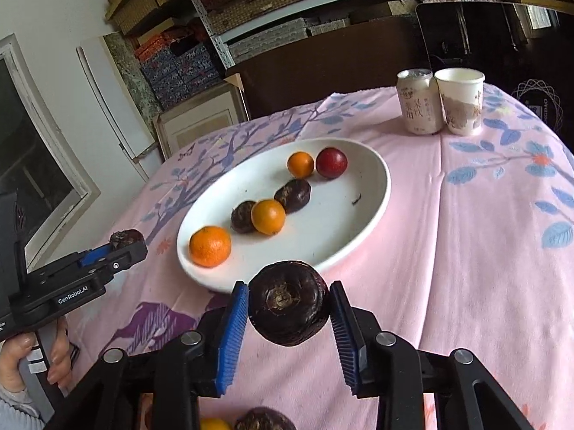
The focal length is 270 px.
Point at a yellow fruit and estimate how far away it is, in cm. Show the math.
Position in the image: (209, 245)
Opposite edges: (188, 246), (231, 246)
Apparent size = 231 - 188 = 43 px
Actual size ≈ 4.5 cm
Distance from the camera = focal length · actual size / apparent size = 270 · 4.5 / 43 = 28.3 cm
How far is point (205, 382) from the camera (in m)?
0.060
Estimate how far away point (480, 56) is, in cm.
70.6
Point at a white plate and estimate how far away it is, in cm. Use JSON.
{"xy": [320, 233], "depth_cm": 26.7}
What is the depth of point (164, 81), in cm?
133.7
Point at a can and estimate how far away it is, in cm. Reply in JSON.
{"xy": [416, 85], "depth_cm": 29.6}
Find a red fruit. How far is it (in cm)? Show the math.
Position in the image: (332, 163)
Opposite edges: (321, 175), (340, 150)
Apparent size = √((340 - 321)² + (175 - 150)²) = 31 px
Actual size ≈ 3.8 cm
Distance from the camera = focal length · actual size / apparent size = 270 · 3.8 / 31 = 33.1 cm
